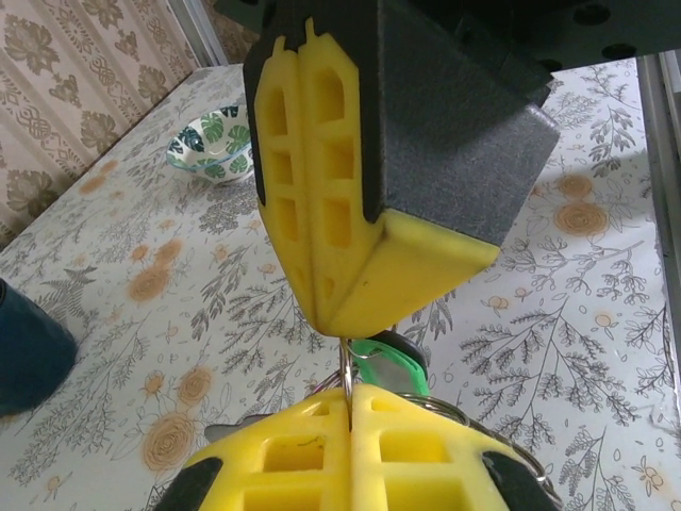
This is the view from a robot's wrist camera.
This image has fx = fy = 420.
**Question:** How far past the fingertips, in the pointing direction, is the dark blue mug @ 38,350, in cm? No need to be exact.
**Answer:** 20

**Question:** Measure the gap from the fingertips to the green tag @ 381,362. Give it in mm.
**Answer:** 20

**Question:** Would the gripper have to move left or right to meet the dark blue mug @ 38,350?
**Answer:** left

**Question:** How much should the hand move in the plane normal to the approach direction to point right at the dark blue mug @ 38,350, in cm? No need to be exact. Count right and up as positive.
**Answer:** -25, -14

